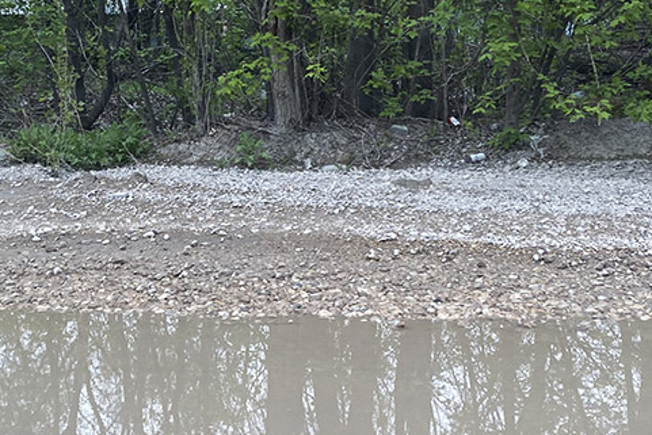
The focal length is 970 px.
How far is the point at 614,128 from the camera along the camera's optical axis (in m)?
11.4

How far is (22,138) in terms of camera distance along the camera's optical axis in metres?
11.0

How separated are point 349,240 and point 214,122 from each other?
4052 millimetres

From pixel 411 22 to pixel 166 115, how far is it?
3.44 m

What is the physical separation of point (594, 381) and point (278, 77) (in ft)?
20.8

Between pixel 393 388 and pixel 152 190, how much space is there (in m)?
4.56

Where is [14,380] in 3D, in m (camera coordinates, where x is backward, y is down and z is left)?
(-6.07, 1.04, 1.99)

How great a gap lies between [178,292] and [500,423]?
293 cm

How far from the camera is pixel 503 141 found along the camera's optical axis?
11.1 meters

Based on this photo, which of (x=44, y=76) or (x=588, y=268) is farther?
(x=44, y=76)

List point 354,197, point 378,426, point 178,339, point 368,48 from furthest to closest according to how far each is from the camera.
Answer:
point 368,48
point 354,197
point 178,339
point 378,426

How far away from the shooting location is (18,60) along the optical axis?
1225cm

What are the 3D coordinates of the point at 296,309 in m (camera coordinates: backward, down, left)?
(-7.15, 0.68, 0.22)

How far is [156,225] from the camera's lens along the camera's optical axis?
8.69 m

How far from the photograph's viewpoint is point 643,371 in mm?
6230

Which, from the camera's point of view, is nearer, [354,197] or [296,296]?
[296,296]

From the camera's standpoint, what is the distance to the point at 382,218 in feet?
29.2

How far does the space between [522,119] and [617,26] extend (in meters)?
1.52

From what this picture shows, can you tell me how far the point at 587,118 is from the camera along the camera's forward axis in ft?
37.6

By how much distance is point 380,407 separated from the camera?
5.65m

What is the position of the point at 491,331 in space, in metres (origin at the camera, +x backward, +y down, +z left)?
(-6.77, 0.78, -1.12)

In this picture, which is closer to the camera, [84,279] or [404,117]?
[84,279]

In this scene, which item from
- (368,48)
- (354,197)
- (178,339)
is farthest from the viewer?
(368,48)
